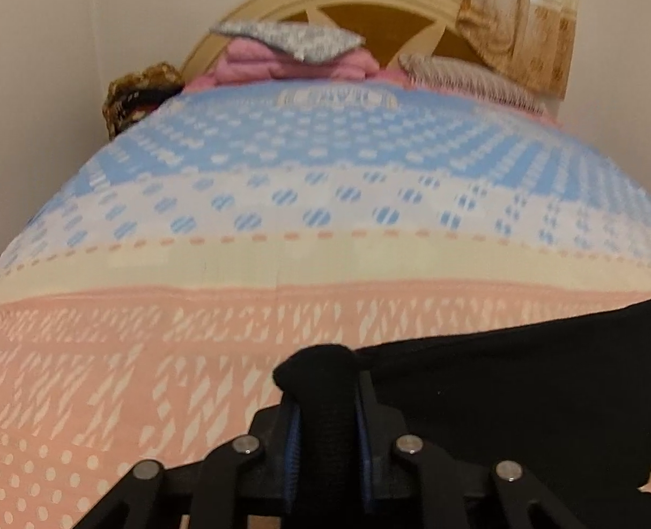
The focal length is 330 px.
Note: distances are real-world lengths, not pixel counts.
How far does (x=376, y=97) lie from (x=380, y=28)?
2.593ft

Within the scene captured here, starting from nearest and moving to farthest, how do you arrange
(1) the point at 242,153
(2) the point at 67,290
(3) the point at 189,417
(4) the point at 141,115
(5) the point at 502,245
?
1. (3) the point at 189,417
2. (2) the point at 67,290
3. (5) the point at 502,245
4. (1) the point at 242,153
5. (4) the point at 141,115

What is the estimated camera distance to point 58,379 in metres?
0.174

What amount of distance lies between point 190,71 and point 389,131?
4.138ft

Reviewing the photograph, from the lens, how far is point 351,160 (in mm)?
447

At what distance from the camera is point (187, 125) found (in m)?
0.607

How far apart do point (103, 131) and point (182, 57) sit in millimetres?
558

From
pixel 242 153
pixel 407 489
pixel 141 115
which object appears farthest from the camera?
pixel 141 115

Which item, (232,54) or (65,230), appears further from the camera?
(232,54)

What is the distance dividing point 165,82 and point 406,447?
1502 mm

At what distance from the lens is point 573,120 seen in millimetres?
1506

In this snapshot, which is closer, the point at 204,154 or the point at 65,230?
the point at 65,230

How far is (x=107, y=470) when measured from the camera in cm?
13.3

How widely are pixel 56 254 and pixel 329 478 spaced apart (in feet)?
1.230

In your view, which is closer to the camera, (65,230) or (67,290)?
(67,290)

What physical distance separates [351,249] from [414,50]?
1495 millimetres

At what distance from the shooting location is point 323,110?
0.670 metres

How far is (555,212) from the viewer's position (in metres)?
0.399

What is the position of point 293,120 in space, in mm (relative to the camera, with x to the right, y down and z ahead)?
(-63, -282, 604)

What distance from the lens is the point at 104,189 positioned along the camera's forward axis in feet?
1.301

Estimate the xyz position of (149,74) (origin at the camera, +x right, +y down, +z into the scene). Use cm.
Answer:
(-73.4, -82.7, 109.4)

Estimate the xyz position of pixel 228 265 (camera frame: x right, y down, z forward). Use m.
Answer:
(-0.082, 0.000, 0.273)

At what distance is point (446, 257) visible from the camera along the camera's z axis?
29.1 cm
